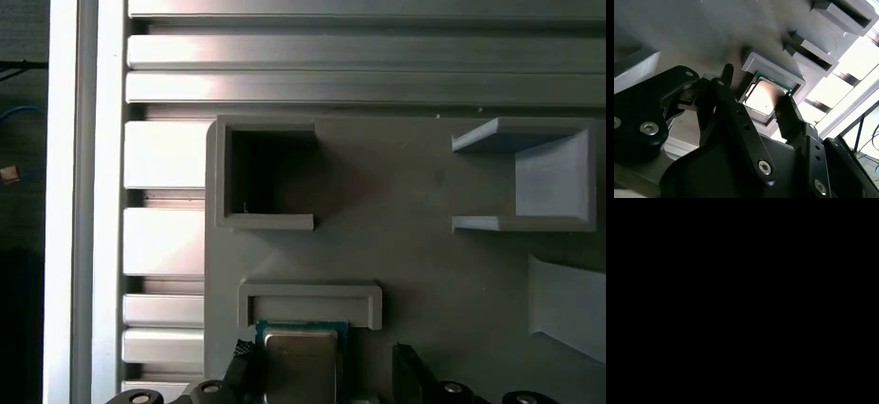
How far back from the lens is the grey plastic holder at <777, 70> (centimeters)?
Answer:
roughly 14 centimetres
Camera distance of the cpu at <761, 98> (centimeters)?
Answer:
roughly 15 centimetres
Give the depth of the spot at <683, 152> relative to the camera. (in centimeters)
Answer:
roughly 22 centimetres
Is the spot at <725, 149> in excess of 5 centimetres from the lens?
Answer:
yes
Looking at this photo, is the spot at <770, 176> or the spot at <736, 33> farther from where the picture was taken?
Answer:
the spot at <736, 33>
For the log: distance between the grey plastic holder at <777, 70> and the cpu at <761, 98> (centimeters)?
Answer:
roughly 3 centimetres
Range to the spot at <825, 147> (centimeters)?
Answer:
roughly 11 centimetres
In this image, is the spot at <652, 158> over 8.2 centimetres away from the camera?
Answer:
no
